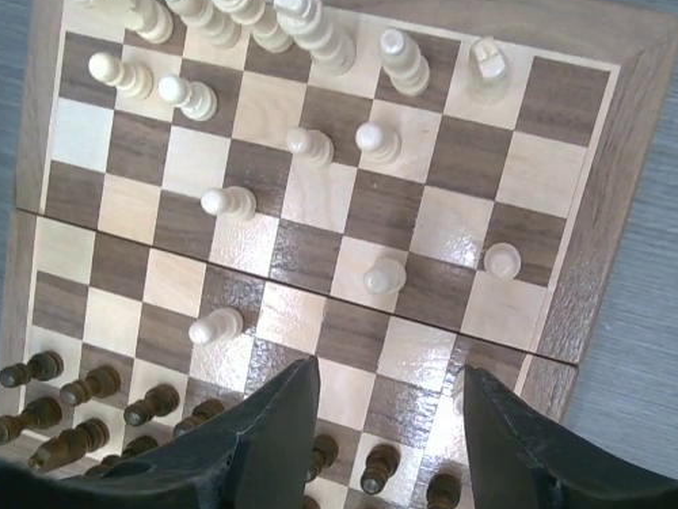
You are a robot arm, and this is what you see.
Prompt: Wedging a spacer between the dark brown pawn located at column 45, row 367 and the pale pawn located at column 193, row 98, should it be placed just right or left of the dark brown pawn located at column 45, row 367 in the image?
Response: Right.

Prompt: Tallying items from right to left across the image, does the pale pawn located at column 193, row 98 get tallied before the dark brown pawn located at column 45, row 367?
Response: Yes.

